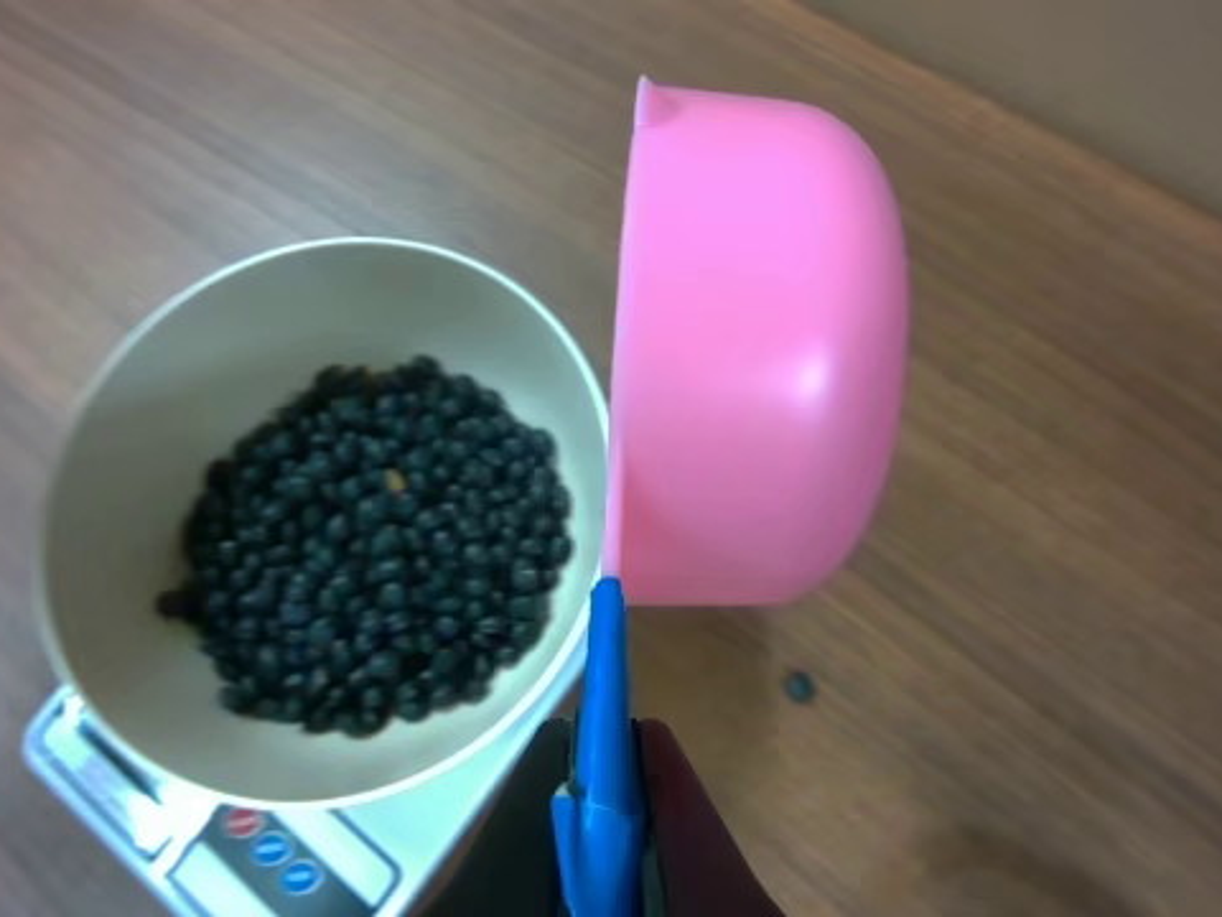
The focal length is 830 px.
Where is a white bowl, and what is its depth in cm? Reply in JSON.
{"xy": [347, 301], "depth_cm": 28.0}
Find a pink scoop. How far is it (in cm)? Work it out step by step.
Pixel: (765, 291)
Endpoints: (617, 339), (902, 360)
Apparent size = sqrt((902 - 617)^2 + (360 - 339)^2) = 286 px
True size: about 3.8 cm
Distance = focal length * true size / apparent size = 830 * 3.8 / 286 = 11.0 cm
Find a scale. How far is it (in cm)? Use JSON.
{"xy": [227, 862], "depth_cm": 28.2}
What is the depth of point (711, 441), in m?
0.10
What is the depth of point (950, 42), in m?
0.38
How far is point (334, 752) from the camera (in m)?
0.26
